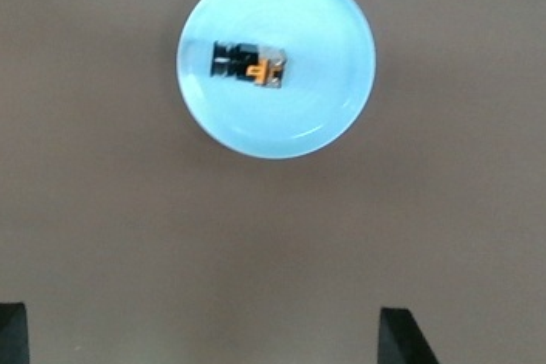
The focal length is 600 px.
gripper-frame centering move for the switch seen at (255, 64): 2 centimetres to the right / 5 centimetres up
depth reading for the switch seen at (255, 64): 55 centimetres
